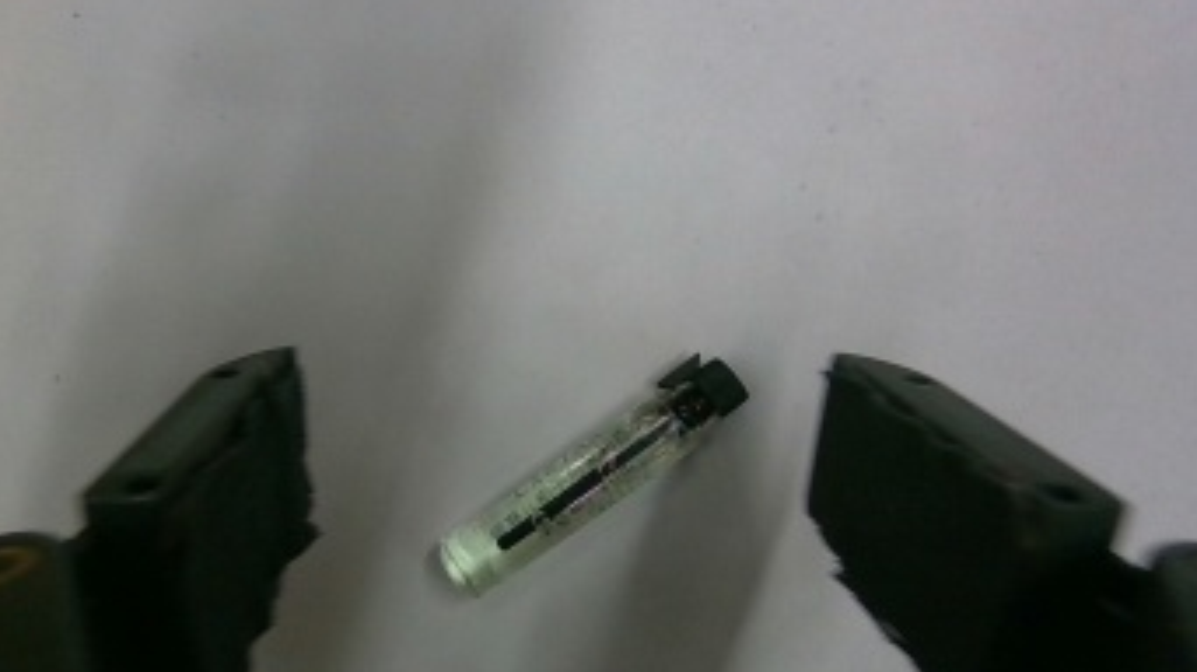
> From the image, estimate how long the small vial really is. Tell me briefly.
I'd say 53 millimeters.
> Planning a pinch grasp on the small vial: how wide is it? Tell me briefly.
Approximately 10 millimeters.
